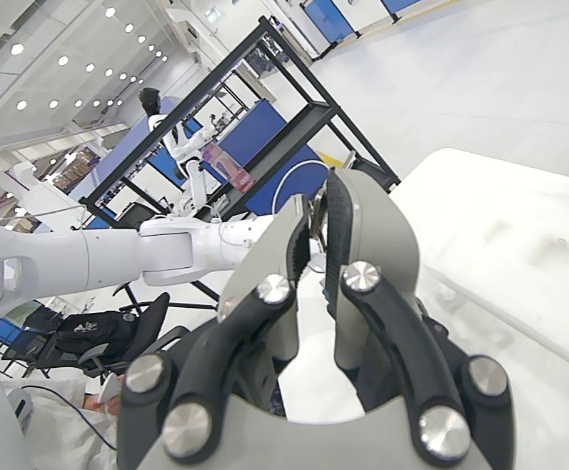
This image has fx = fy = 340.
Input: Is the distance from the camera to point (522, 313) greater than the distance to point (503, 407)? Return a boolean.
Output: True
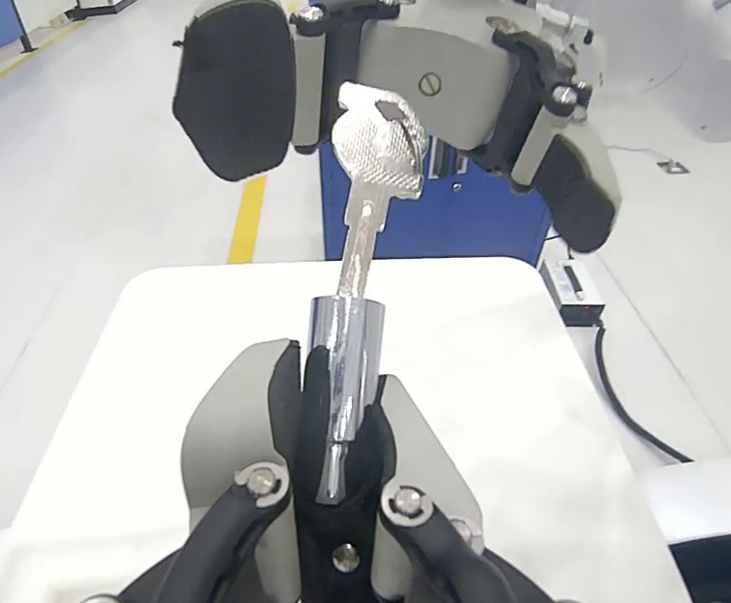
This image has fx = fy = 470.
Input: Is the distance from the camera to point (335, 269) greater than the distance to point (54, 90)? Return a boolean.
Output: False
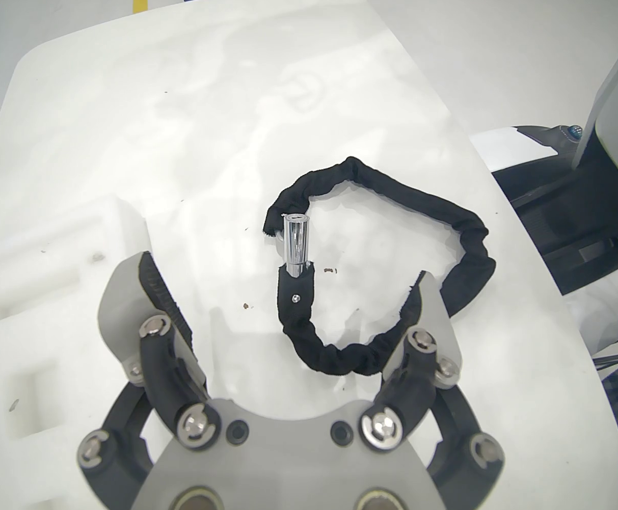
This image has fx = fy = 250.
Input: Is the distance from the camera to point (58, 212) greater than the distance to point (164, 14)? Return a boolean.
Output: False
